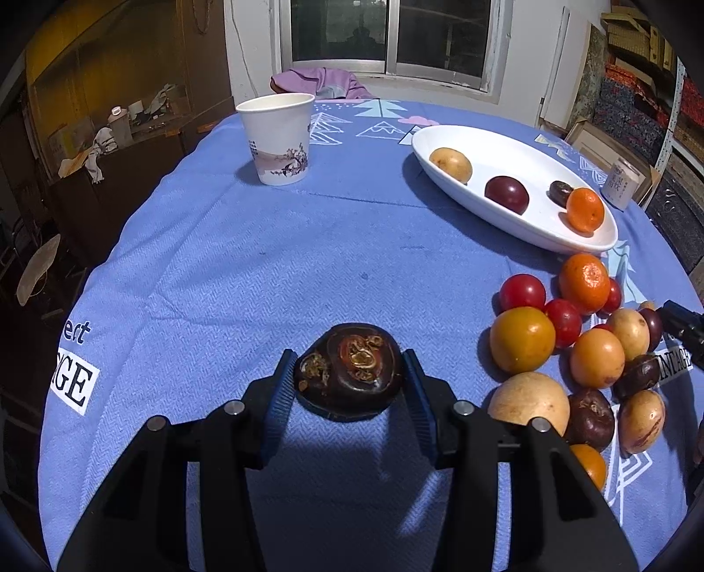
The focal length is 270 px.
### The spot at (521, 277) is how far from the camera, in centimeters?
14.0 cm

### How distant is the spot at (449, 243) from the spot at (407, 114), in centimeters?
37.4 cm

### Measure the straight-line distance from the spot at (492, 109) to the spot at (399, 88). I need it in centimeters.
51.7 cm

